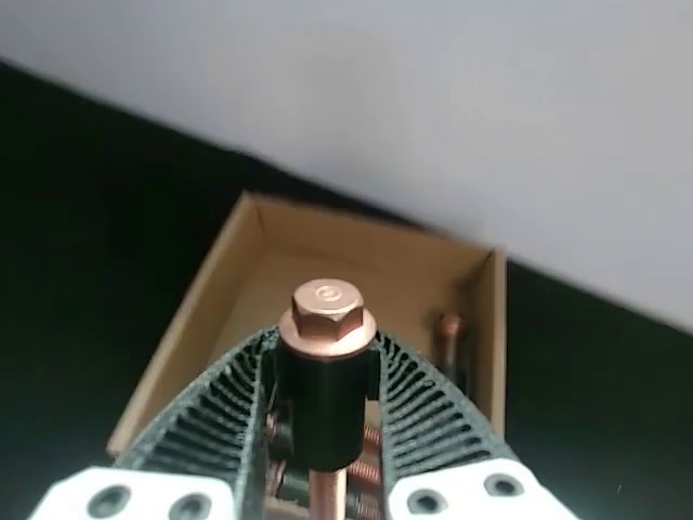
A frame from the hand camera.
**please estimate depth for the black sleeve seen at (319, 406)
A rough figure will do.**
0.12 m.

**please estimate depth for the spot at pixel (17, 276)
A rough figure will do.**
0.33 m.

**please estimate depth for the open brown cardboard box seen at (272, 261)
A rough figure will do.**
0.34 m.

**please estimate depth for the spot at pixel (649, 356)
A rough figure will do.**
0.30 m.

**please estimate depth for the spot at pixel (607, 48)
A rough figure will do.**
0.23 m.

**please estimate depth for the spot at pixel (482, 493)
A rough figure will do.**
0.08 m.

